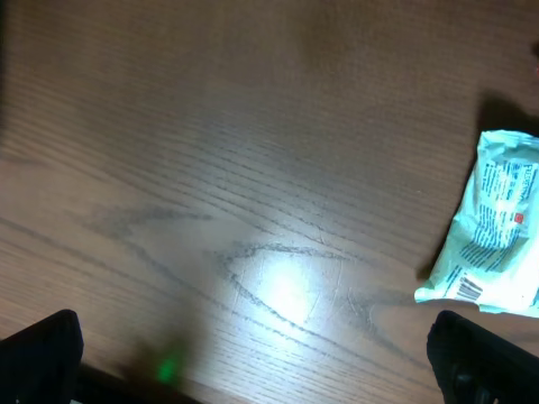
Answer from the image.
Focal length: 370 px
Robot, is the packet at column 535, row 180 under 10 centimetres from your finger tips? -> No.
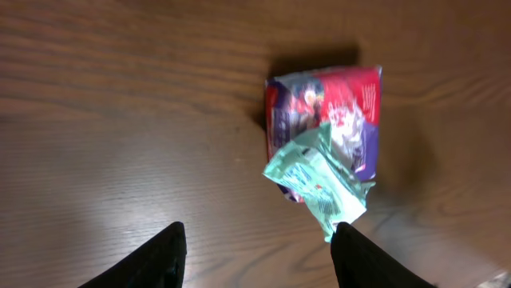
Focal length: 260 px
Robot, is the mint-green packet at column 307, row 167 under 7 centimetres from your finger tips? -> No.
